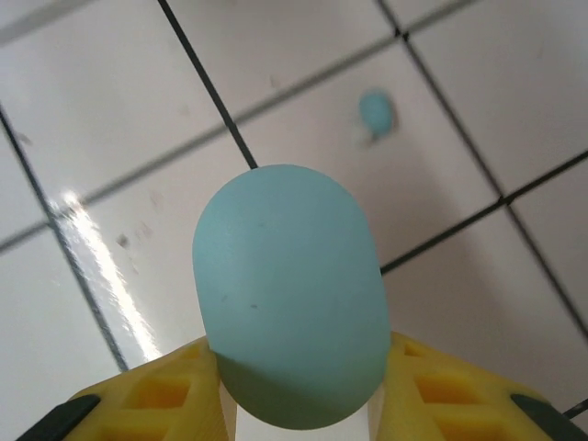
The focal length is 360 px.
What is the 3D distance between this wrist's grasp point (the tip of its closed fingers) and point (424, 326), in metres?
0.100

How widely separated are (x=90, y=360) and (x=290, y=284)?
144mm

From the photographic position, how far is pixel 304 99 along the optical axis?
0.183 metres

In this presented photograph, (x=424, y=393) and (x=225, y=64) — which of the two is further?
(x=225, y=64)

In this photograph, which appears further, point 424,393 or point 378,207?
point 378,207

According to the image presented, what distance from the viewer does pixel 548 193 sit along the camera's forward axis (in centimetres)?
17.8

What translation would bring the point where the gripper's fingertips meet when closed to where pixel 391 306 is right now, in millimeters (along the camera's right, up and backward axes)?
(45, -5, -80)

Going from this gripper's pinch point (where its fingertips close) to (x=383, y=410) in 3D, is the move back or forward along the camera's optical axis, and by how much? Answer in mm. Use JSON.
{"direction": "back", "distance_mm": 33}

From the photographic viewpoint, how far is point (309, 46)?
0.186 m

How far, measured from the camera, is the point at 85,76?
185mm

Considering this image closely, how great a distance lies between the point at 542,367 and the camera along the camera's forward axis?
17.0 cm

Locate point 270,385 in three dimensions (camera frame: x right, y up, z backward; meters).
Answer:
(-0.005, -0.035, -0.078)

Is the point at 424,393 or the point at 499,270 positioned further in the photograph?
the point at 499,270

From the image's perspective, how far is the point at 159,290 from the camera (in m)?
0.174

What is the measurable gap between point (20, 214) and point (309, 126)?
0.150 m

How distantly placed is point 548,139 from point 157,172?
197 millimetres

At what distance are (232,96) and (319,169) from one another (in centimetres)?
5.8

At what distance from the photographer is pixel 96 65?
0.609 feet

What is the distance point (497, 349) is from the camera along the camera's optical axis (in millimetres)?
171

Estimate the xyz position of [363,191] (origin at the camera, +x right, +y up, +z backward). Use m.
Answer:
(0.034, 0.016, -0.179)

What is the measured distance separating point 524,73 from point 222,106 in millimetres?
155

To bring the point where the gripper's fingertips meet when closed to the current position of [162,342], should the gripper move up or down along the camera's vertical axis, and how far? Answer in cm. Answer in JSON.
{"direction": "down", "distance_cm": 2.2}

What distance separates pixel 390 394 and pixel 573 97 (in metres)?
0.197

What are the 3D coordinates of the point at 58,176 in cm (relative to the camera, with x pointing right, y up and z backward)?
(-11.8, 2.4, -18.0)

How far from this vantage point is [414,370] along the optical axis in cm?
7.2
